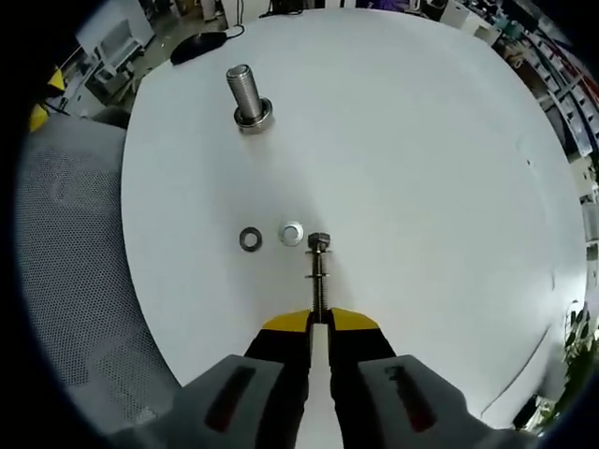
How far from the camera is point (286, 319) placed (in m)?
0.10

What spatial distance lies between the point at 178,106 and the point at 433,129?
322 mm

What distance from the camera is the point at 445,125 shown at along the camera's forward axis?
0.580 ft

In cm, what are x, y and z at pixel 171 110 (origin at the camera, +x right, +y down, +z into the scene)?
(-18.7, -14.8, 18.4)

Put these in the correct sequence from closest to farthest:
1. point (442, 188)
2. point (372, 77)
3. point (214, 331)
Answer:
1. point (214, 331)
2. point (442, 188)
3. point (372, 77)

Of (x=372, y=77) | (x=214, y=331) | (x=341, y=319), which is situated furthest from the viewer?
(x=372, y=77)

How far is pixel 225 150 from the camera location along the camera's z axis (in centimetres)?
17.0

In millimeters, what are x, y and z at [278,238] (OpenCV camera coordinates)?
(-25, 14, 156)

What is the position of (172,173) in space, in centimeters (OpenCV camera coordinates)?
(-14.6, -5.0, 16.7)

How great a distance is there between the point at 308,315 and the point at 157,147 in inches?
9.68

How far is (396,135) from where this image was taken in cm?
17.2

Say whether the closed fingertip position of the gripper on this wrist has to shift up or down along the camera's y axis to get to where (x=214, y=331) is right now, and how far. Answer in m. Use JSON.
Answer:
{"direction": "down", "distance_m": 0.045}

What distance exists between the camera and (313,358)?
13.8 centimetres

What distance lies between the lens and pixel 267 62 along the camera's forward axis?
0.639 feet

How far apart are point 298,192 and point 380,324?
0.438 ft

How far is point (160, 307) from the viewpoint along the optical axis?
0.14 m

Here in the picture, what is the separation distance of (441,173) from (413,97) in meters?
0.10

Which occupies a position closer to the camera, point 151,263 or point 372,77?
point 151,263

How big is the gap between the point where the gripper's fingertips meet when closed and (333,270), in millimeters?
29

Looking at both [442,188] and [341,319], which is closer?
[341,319]

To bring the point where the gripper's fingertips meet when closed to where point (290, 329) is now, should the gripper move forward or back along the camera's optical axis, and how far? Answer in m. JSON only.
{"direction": "back", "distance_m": 0.043}

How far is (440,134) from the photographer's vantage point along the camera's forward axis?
174mm

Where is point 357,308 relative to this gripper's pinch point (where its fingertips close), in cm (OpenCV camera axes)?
(2.8, 1.6, 1.8)

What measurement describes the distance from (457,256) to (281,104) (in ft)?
0.78

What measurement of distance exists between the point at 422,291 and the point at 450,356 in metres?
0.10

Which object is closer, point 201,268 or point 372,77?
point 201,268

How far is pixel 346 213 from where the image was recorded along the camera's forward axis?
0.16 metres
